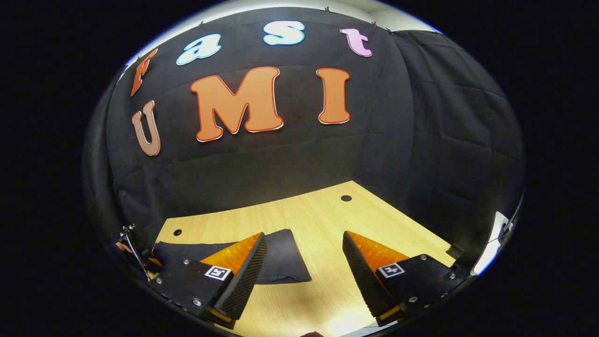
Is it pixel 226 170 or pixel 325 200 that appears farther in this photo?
pixel 325 200

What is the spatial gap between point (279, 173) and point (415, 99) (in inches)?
39.67

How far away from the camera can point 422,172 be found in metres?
0.754

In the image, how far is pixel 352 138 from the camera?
0.726 m

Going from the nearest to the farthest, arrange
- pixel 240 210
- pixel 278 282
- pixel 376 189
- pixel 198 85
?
pixel 278 282 → pixel 198 85 → pixel 240 210 → pixel 376 189

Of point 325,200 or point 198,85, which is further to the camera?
point 325,200

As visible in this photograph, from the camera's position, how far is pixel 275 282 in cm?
28.9

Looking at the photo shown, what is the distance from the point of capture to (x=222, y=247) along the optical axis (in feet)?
1.364

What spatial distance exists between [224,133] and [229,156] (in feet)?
0.379

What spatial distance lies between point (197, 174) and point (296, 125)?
0.517 metres

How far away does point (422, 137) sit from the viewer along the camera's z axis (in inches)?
27.08

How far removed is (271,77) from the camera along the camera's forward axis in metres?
0.479

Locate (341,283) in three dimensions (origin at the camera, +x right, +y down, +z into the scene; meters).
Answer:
(0.107, 0.330, 0.282)

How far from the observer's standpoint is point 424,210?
0.779 meters

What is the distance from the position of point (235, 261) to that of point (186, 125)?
0.639 meters

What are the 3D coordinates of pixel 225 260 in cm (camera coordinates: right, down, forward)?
(-5.8, 7.6, 8.7)

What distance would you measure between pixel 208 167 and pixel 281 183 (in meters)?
0.357

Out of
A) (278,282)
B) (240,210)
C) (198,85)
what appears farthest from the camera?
(240,210)

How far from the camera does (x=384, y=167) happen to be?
0.871m

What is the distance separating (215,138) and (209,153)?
0.081 metres

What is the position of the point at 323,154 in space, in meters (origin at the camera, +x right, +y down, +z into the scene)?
(0.112, -0.098, 0.722)

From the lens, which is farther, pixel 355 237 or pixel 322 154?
pixel 322 154

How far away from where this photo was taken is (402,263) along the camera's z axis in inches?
2.54
